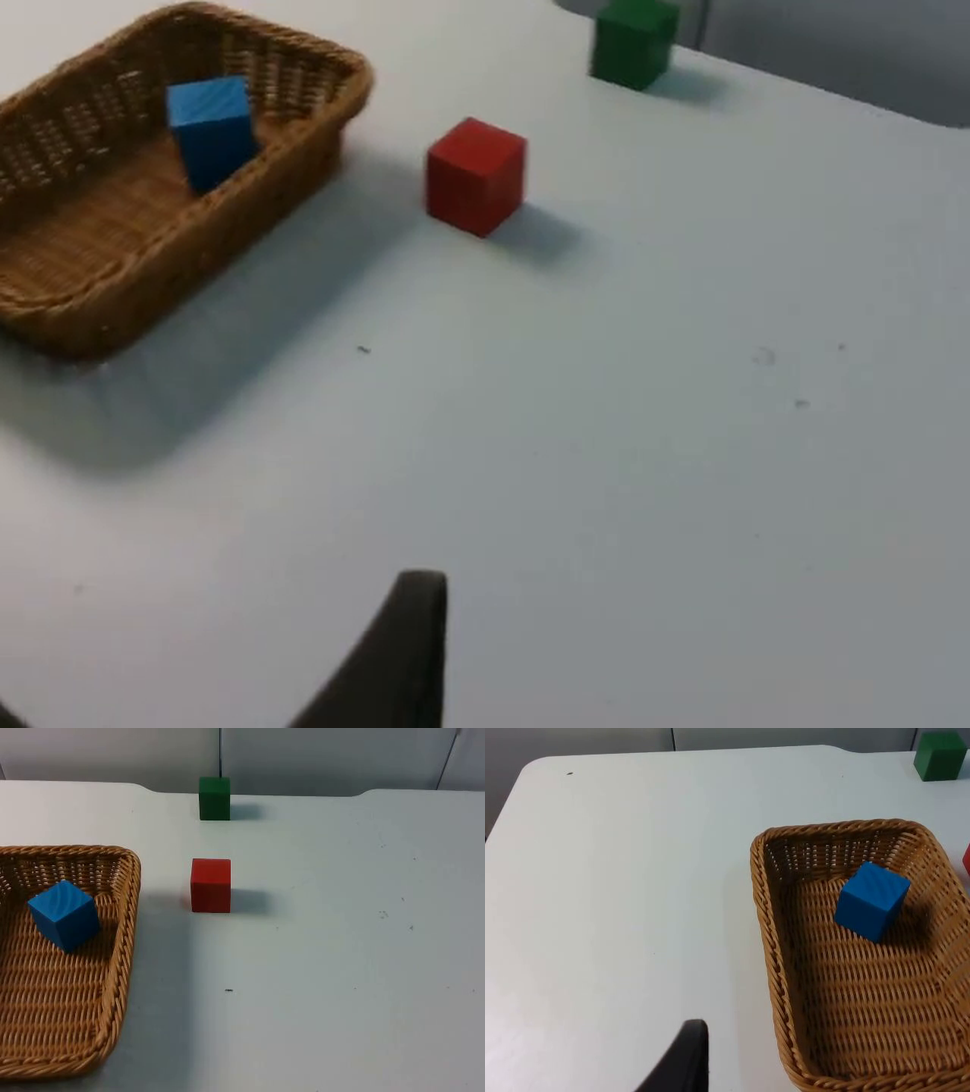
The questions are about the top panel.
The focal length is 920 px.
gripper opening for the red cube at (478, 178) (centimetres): 7.1
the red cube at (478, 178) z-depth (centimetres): 58.5
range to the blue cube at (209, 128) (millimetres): 597
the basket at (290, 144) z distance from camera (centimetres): 57.7
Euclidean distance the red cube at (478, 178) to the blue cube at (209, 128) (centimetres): 17.6
